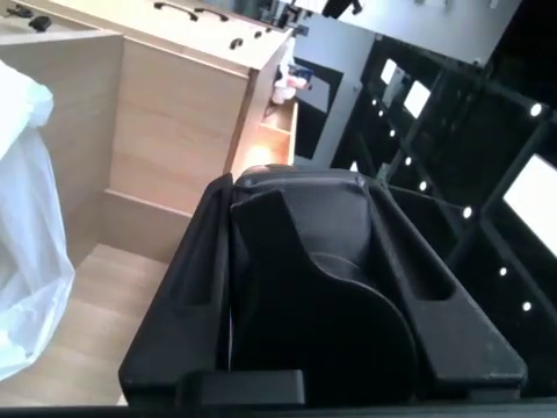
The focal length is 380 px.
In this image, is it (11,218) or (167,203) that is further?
(167,203)

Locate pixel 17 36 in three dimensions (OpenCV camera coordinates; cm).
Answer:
(-30.1, -20.0, 41.8)

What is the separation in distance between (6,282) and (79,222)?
0.902 feet

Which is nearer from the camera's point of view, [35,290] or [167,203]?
[35,290]

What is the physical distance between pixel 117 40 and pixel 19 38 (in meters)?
0.27

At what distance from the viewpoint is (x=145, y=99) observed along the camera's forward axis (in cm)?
73.2

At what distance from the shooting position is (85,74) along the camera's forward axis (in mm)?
576

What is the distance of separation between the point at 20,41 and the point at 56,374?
1.562ft

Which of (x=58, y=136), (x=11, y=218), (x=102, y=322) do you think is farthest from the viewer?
(x=102, y=322)

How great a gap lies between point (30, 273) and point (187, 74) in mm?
442

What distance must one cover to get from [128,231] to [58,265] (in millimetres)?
375

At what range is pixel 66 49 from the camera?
50.0 centimetres

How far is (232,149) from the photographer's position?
2.528 feet

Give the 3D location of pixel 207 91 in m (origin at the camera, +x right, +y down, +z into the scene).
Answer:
(-0.138, -0.227, 0.722)

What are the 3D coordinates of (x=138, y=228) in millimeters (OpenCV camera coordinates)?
(-315, 43, 838)

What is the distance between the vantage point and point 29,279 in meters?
0.46

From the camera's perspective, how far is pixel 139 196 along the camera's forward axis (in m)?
0.82

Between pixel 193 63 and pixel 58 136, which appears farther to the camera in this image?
pixel 193 63

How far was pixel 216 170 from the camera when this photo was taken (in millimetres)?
789

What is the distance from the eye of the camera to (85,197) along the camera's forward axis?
0.72 m

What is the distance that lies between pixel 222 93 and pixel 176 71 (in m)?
0.09

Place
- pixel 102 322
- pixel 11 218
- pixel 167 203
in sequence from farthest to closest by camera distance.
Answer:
pixel 167 203
pixel 102 322
pixel 11 218

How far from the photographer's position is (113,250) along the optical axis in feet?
2.80
